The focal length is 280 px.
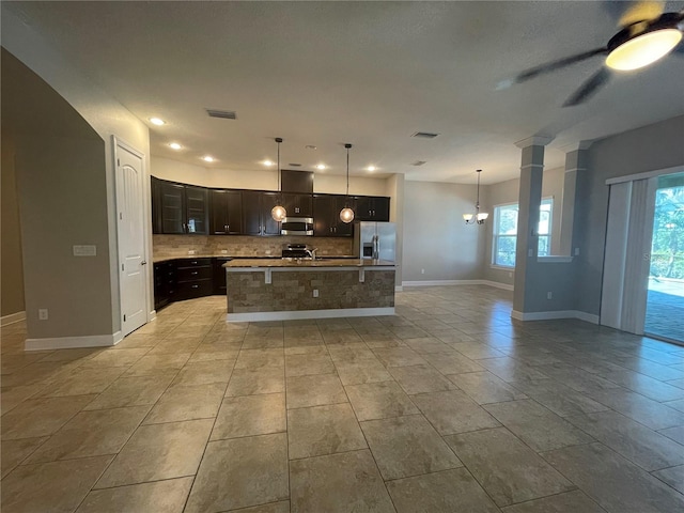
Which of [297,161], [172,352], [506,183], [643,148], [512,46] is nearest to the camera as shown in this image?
[512,46]

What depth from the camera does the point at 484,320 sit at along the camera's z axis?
463 centimetres

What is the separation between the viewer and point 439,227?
809 centimetres

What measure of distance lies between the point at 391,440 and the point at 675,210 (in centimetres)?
507

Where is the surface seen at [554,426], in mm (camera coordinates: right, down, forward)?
(1526, 1226, 1996)

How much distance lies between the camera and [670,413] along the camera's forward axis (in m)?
2.18

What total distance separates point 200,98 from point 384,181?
5.18 metres

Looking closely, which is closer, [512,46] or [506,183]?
[512,46]

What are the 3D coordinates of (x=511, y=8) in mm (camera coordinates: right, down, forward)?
(1163, -1706, 1905)

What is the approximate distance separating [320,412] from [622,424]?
2.22 m

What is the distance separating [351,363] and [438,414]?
1041 millimetres

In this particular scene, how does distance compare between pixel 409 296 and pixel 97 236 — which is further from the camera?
pixel 409 296

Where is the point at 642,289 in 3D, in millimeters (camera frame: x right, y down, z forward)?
(4300, 466, 3967)

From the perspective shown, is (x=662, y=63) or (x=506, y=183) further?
(x=506, y=183)

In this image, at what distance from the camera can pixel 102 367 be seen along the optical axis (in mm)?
2785

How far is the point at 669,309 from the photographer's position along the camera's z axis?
482 cm

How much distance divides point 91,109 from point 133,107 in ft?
2.19

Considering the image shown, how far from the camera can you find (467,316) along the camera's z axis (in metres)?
4.80

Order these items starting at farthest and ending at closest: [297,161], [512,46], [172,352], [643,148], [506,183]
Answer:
[506,183] > [297,161] > [643,148] > [172,352] > [512,46]

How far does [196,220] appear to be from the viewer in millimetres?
6109

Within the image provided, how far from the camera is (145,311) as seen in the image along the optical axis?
410 cm

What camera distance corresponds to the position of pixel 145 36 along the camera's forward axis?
2.27 m

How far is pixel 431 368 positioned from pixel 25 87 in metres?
4.50
